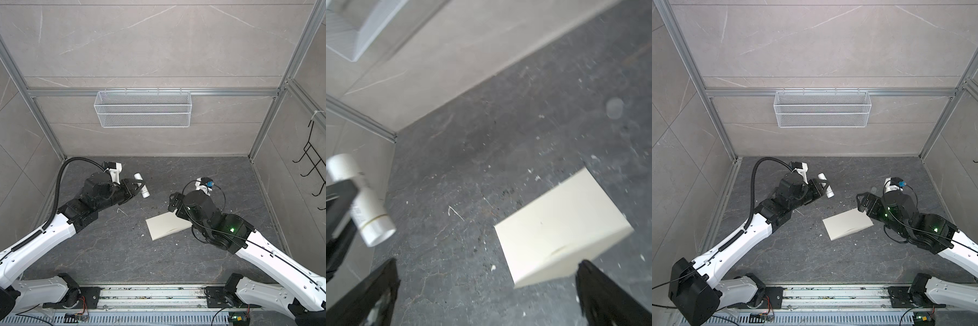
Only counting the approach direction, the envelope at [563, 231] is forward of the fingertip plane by 179 millimetres.
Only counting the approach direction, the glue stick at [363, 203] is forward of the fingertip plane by 77 millimetres.
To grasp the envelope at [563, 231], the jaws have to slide right.
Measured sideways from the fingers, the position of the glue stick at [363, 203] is 115 millimetres left.
